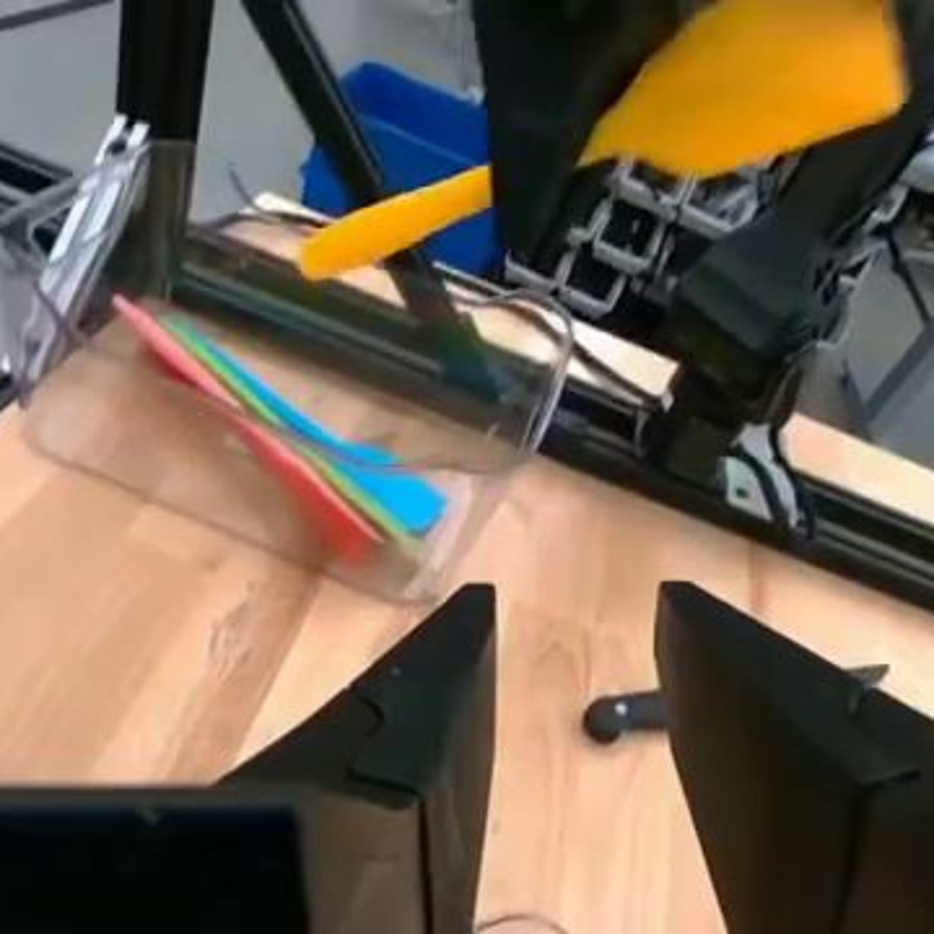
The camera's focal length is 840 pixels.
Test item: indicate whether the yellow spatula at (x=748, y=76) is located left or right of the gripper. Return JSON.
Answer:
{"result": "right"}
